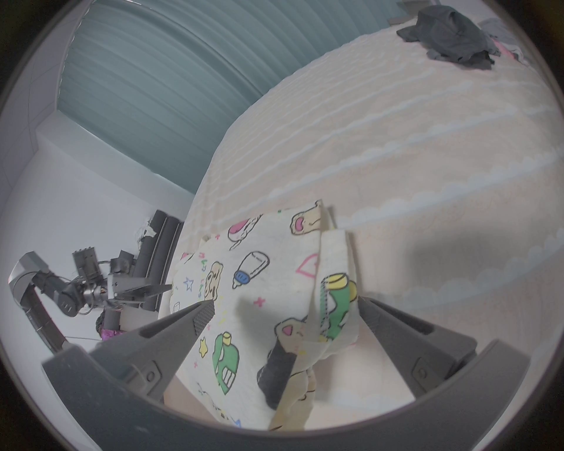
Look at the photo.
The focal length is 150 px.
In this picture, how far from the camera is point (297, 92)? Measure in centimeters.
That's 44.3 cm.
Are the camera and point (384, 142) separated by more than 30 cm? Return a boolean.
false
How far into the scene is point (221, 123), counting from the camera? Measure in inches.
I'd estimate 50.3 in.
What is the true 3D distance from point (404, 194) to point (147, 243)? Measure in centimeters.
Approximately 216.0 cm.
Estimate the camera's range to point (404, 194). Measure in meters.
Its depth is about 0.112 m.
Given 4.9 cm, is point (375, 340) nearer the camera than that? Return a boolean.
false
